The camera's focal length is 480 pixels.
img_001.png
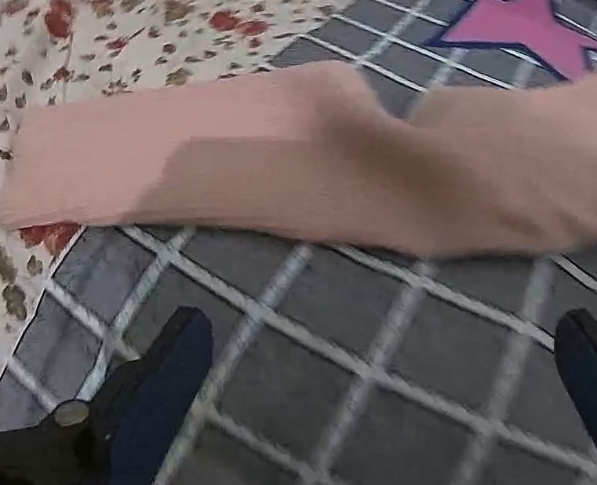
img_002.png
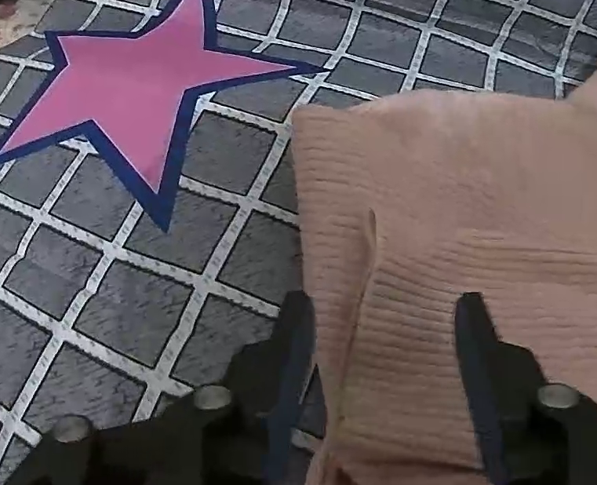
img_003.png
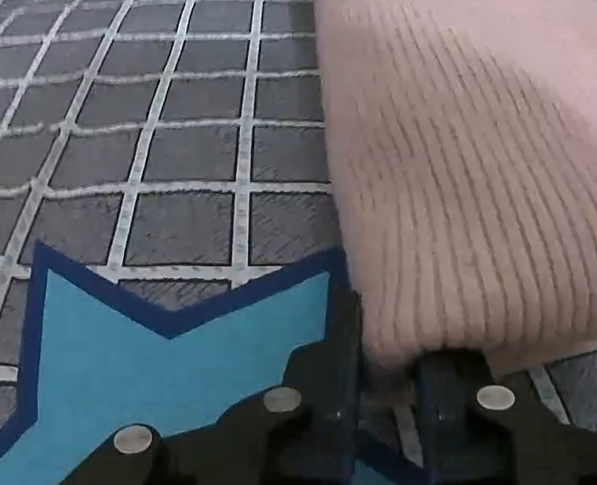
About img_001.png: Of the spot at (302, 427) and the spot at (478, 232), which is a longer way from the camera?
The spot at (478, 232).
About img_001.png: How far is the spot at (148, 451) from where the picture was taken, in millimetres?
84 mm.
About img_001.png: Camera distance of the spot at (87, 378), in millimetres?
163 mm.
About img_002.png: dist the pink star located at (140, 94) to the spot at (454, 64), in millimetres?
168 mm.
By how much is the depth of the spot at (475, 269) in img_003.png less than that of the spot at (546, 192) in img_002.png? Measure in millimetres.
67 mm.
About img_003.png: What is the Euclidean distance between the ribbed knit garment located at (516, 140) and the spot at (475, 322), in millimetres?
56 mm.
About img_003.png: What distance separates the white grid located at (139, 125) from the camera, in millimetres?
198 mm.
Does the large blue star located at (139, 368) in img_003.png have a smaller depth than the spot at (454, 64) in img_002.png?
Yes.
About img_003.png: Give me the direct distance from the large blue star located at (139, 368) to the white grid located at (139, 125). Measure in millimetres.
111 mm.
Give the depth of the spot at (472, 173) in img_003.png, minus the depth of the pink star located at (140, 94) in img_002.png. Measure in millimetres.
-105 mm.
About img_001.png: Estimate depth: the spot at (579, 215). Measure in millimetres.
172 mm.
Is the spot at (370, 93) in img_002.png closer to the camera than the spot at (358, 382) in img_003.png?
No.
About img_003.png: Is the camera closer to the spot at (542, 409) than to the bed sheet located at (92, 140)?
Yes.
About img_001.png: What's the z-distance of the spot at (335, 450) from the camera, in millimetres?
143 mm.
